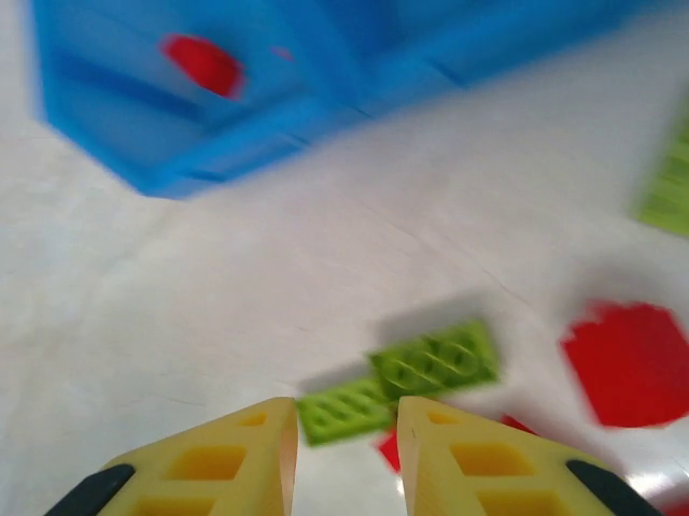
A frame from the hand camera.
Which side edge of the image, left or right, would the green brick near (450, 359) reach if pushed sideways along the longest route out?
left

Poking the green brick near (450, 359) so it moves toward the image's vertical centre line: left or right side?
right

